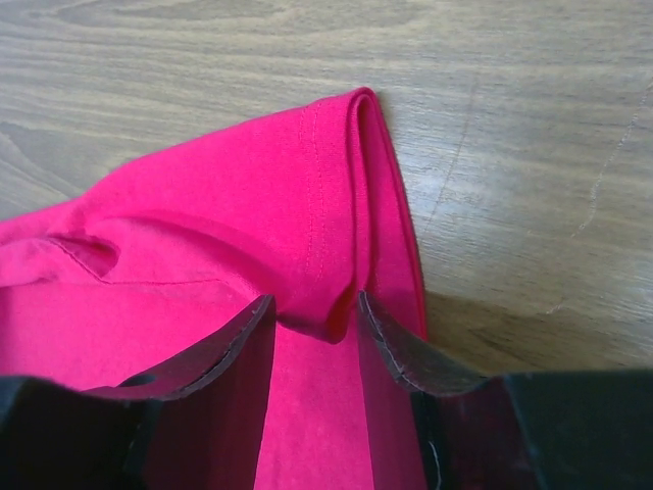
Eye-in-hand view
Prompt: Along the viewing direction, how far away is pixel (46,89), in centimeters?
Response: Maybe 30.0 cm.

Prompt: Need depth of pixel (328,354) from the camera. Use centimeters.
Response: I'd estimate 17.7 cm.

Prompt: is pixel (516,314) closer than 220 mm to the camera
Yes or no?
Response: Yes

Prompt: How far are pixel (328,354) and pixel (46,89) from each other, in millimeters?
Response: They're about 296 mm apart.

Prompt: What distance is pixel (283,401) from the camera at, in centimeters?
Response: Pixel (283,401) sits about 19.4 cm away.

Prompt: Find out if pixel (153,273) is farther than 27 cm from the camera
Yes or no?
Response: No

